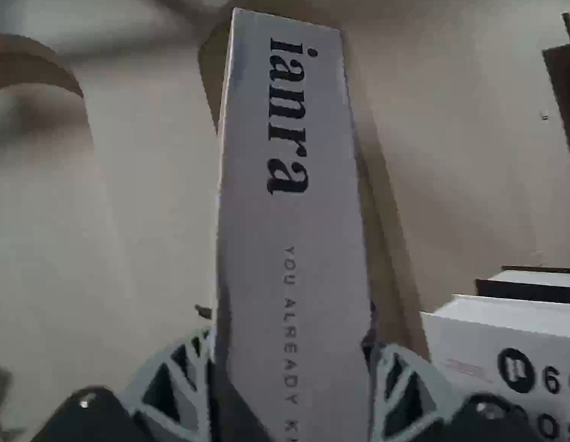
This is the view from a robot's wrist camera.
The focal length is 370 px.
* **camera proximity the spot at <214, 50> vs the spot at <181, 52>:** spot at <181, 52>
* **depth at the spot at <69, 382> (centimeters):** 150
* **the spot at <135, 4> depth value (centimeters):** 151
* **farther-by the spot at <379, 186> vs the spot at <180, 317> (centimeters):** 44
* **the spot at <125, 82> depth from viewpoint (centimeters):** 148
